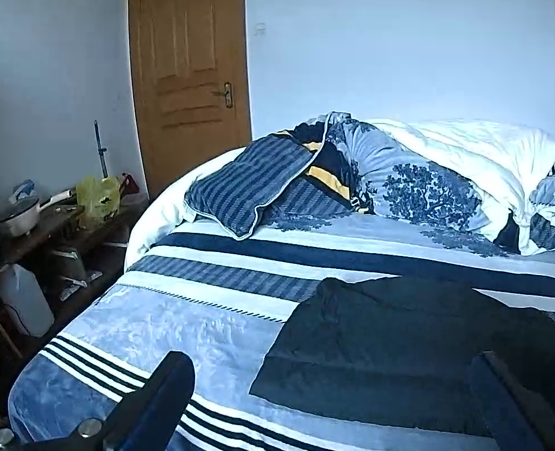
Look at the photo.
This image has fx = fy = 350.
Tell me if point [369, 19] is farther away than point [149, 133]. nope
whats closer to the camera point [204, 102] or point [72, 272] point [72, 272]
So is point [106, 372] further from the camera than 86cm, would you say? nope
